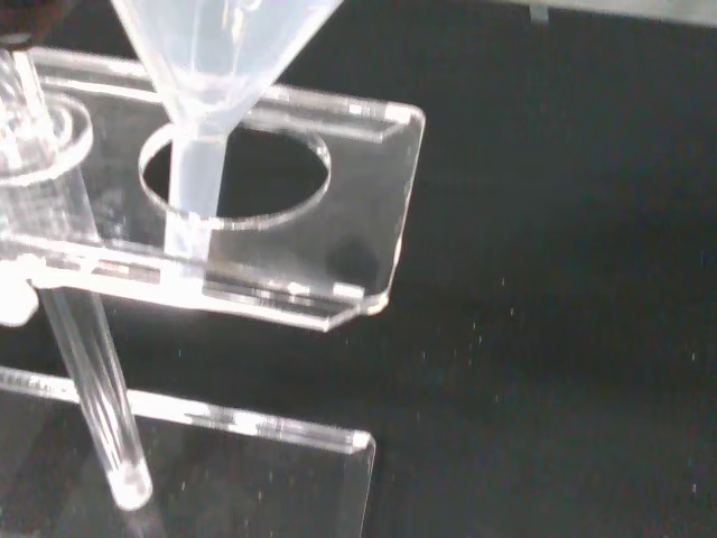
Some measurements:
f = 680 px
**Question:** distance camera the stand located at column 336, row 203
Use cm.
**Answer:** Estimated at 16.1 centimetres.

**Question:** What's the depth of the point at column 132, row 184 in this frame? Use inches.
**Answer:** Its depth is about 6.4 inches.

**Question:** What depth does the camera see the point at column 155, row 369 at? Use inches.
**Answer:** Roughly 13.9 inches.

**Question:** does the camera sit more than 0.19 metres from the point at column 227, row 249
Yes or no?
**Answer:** no

